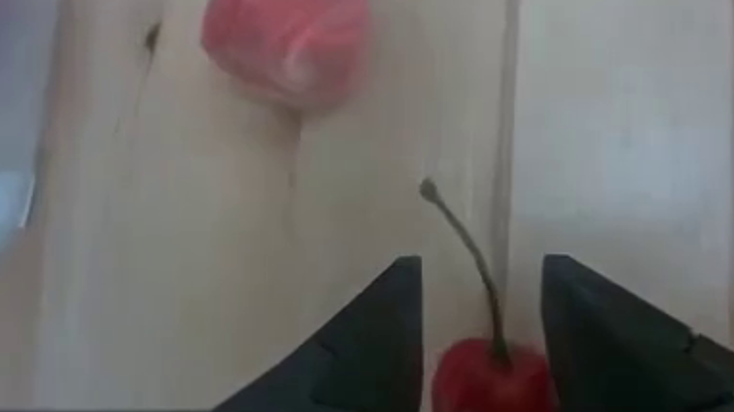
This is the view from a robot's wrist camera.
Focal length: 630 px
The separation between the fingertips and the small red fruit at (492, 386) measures 1.8 centimeters.
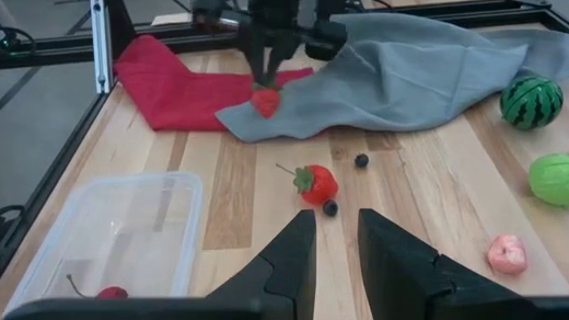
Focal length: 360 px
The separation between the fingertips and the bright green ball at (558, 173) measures 31.1 centimeters.
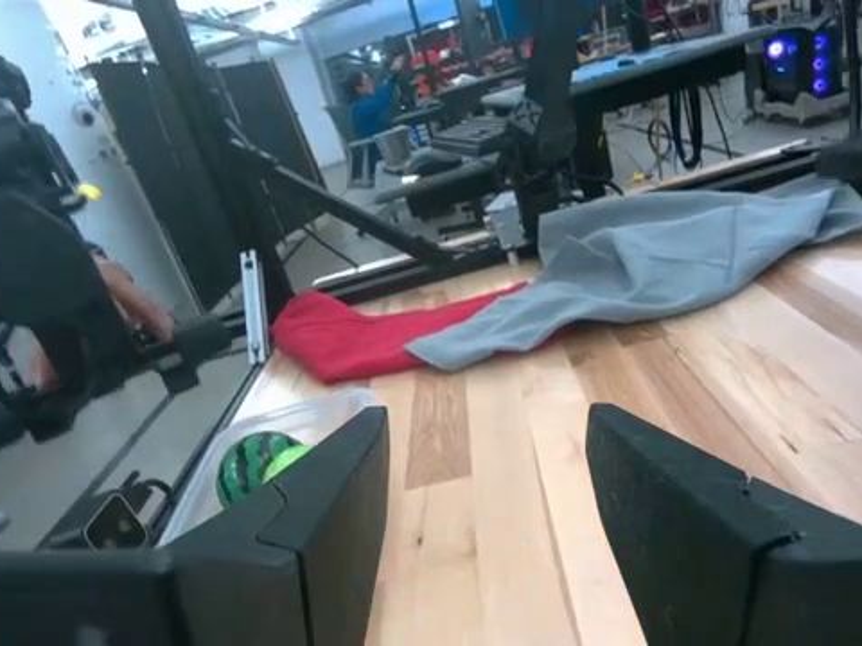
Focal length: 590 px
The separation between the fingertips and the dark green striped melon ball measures 28.6 centimeters.
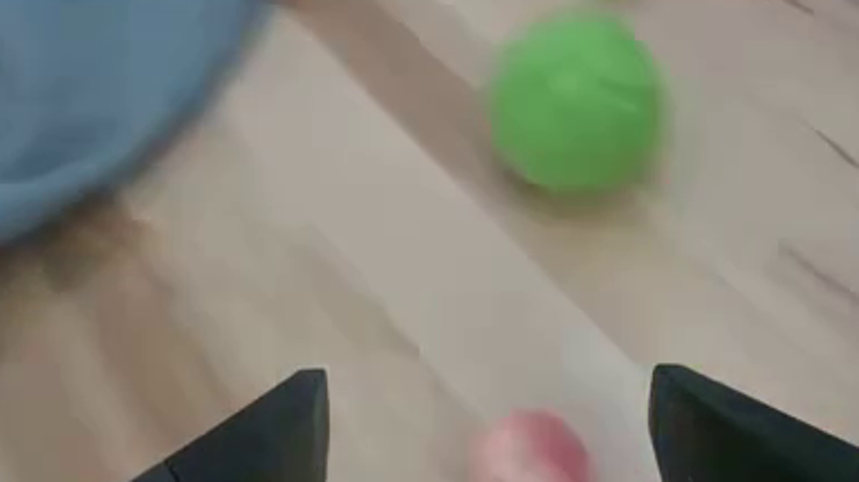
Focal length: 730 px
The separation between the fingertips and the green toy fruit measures 11.1 centimeters.
